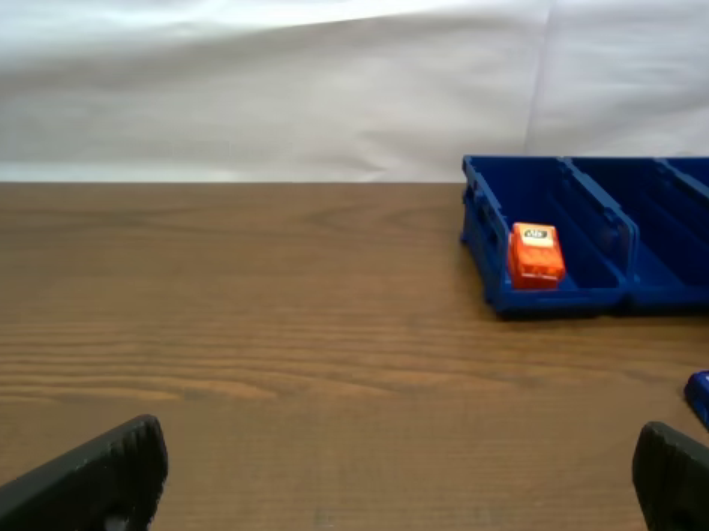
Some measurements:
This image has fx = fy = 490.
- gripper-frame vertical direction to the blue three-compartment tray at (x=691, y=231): down
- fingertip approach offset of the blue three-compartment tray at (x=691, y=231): 341 mm
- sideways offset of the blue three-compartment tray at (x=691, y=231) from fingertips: 244 mm right
